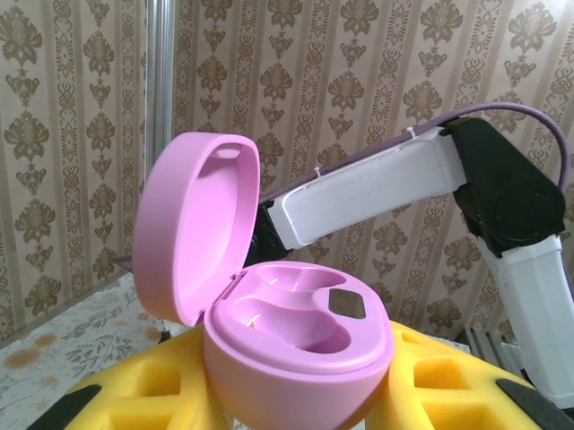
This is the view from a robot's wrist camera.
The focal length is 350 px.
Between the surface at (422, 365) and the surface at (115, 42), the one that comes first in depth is the surface at (422, 365).
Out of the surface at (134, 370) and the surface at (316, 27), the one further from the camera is the surface at (316, 27).
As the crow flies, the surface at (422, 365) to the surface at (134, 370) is 56 millimeters.
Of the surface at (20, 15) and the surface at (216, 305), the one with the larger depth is the surface at (20, 15).
